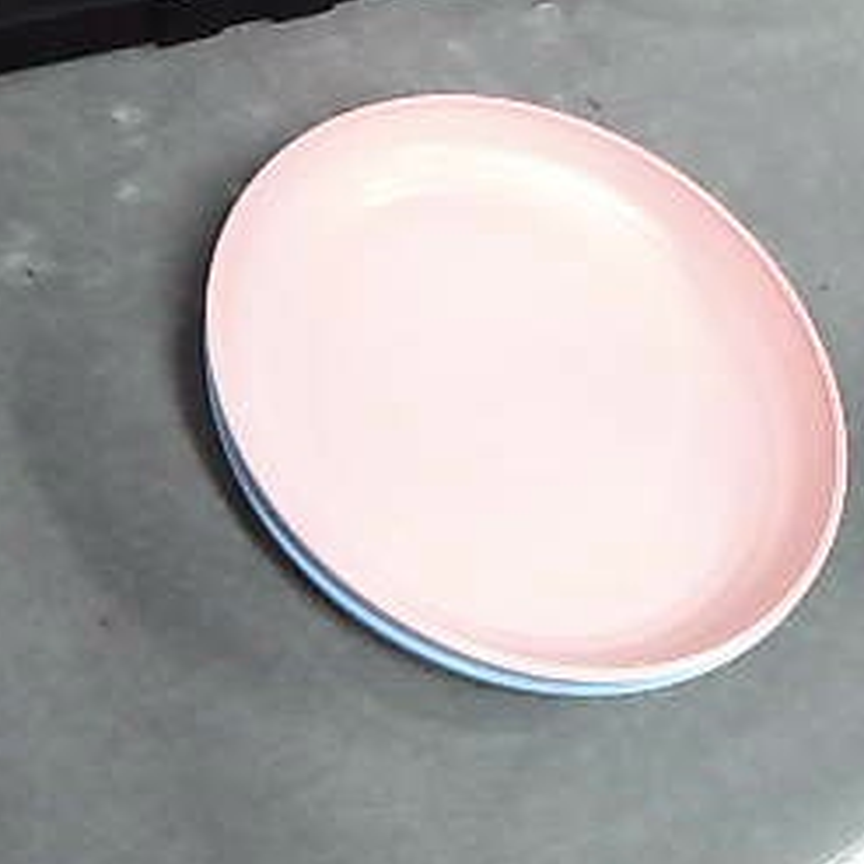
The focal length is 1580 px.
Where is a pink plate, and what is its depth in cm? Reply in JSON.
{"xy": [526, 390], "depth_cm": 49.6}
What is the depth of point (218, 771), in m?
0.399
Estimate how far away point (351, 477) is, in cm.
45.5
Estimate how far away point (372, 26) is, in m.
0.579
